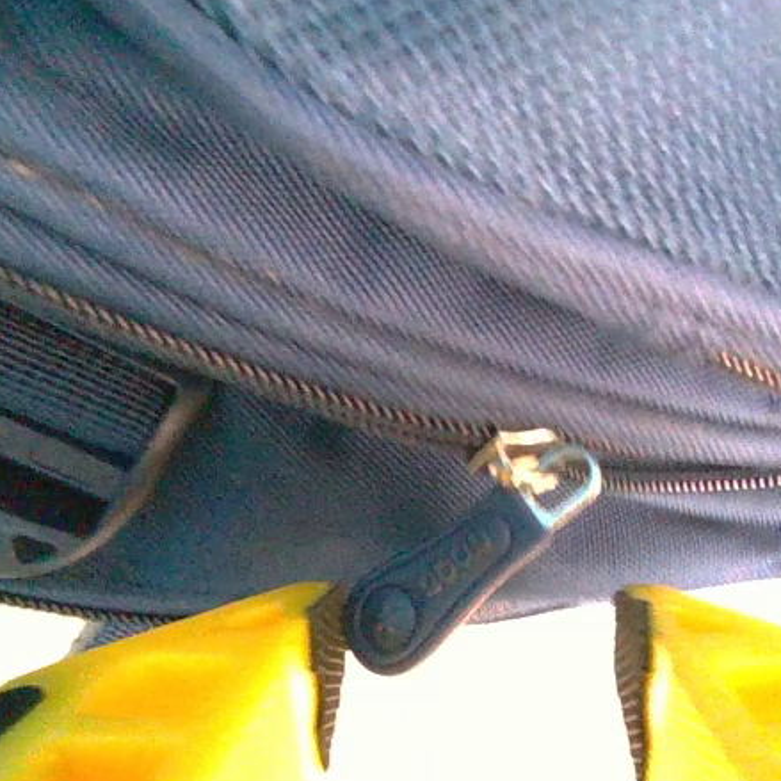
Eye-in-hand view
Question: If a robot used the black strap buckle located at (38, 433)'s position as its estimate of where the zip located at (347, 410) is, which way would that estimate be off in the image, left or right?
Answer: left

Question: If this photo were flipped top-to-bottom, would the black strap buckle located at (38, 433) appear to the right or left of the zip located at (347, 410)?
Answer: left

